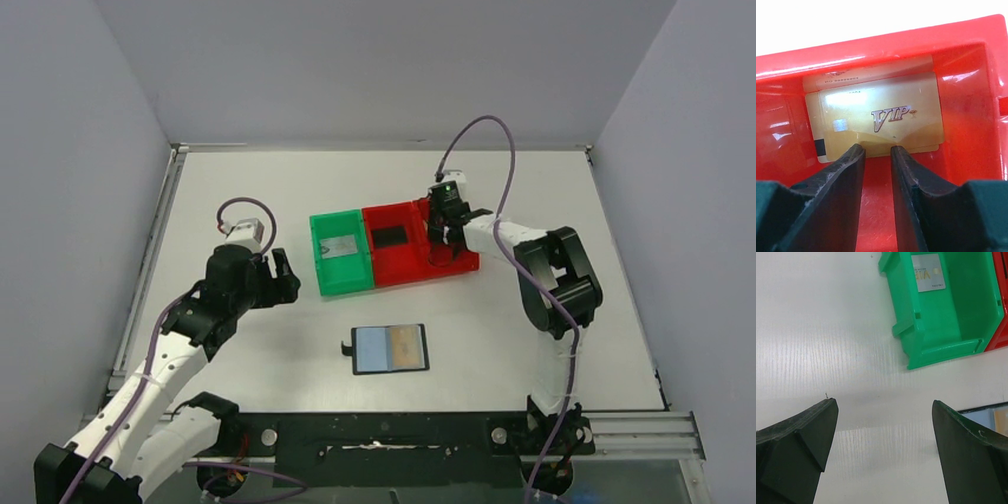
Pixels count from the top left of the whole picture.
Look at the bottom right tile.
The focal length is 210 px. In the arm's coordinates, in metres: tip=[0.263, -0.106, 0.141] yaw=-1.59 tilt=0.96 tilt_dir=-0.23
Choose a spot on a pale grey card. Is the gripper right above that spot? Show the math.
Pale grey card: pixel (928, 272)
Spot straight below the gripper: (859, 395)
Error right in the image ≈ 0.099 m
Error up in the image ≈ 0.184 m
Image right, in the arm's axes = (cos(yaw), sin(yaw)) = (cos(-1.59), sin(-1.59)) = (-0.019, -1.000)
Image up, in the arm's axes = (-sin(yaw), cos(yaw)) = (1.000, -0.019)
Move = error right × image right + error up × image up = 0.099 × (-0.019, -1.000) + 0.184 × (1.000, -0.019) = (0.182, -0.102) m
Goal = tip + move = (0.263, -0.106) + (0.182, -0.102) = (0.445, -0.208) m
Length of the move = √(0.182² + (-0.102)²) = 0.209 m
Lined up (within 0.02 m)? 0.209 ≥ 0.02, so no
